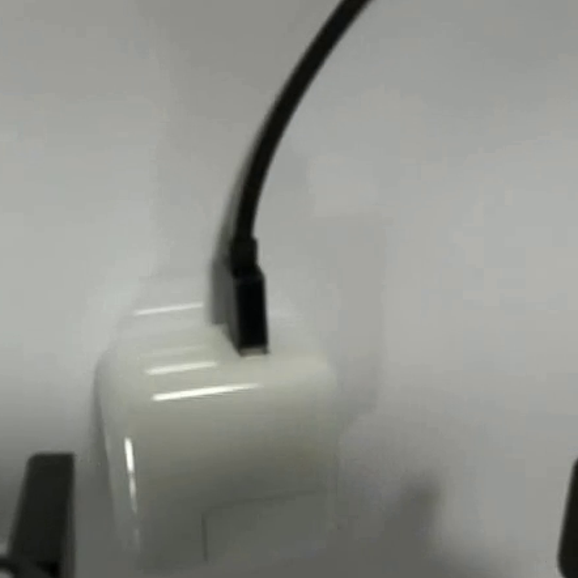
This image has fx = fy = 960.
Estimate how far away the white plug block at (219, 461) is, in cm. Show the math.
True size ≈ 4.7 cm
Edge pixels: (213, 326), (224, 560)
Size in pixels = √((224 − 213)² + (560 − 326)²) = 234 px
Distance = focal length × true size / size in pixels = 960 × 4.7 / 234 = 19.3 cm
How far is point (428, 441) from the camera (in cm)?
22.4
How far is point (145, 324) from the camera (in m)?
0.20
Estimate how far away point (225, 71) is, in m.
0.18
